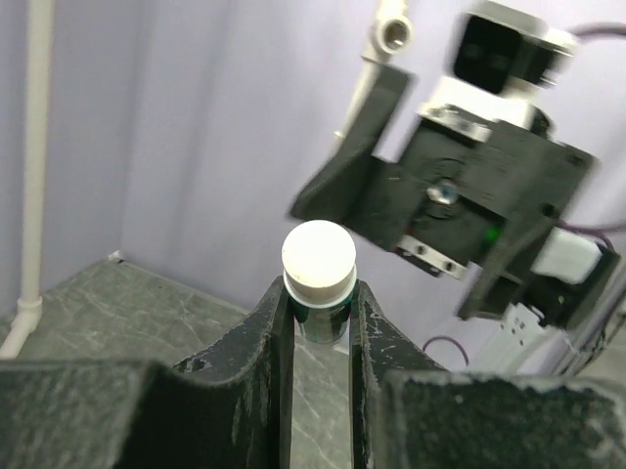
**Question:** What's the grasp width for the round white cap at (318, 248)?
**Answer:** 0.7 inches

